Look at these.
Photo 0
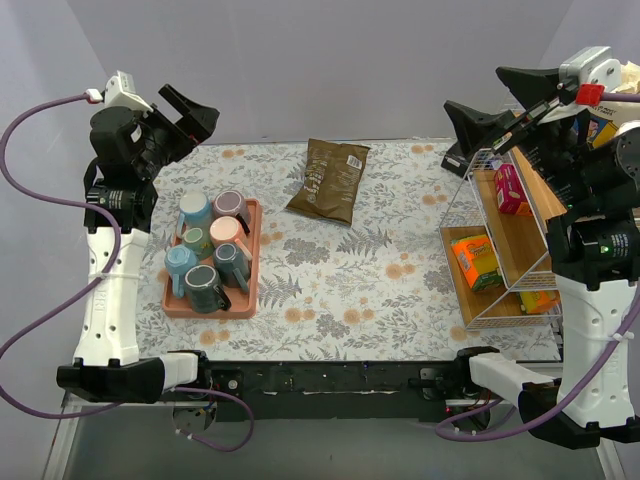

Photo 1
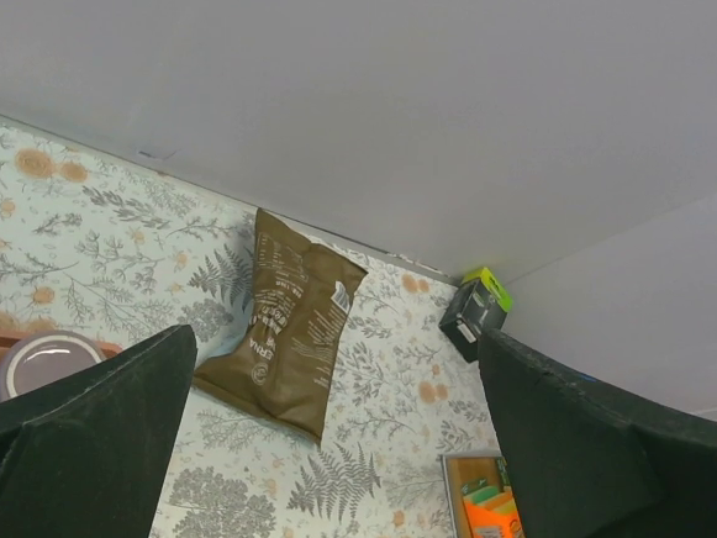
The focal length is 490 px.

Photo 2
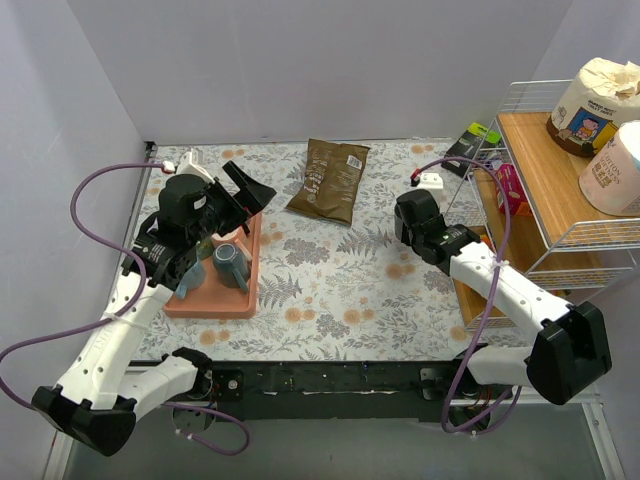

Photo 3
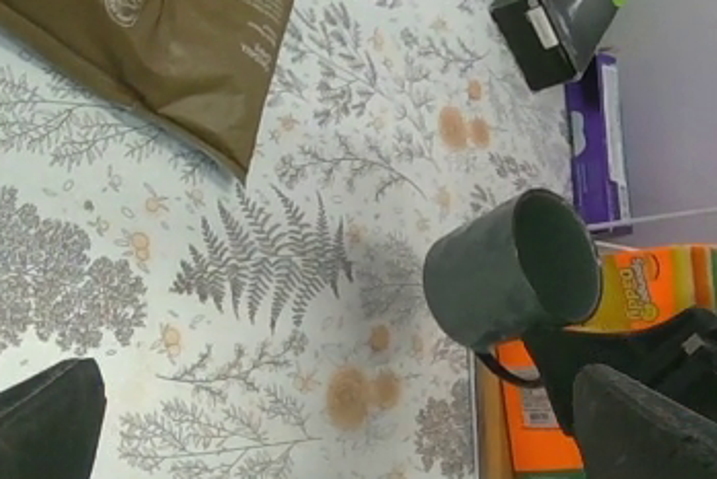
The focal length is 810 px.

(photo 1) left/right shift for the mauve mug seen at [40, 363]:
0.24 m to the left.
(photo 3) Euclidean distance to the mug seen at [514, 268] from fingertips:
0.36 m.
